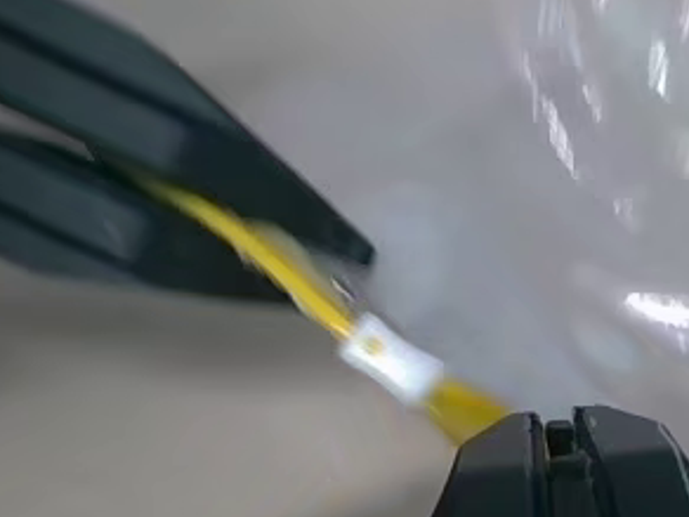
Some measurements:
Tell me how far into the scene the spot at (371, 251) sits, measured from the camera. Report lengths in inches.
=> 6.6 in.
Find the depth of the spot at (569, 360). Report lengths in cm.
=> 17.8 cm.
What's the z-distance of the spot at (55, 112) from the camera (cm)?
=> 13.5 cm.
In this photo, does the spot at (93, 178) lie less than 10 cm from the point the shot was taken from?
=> Nope.
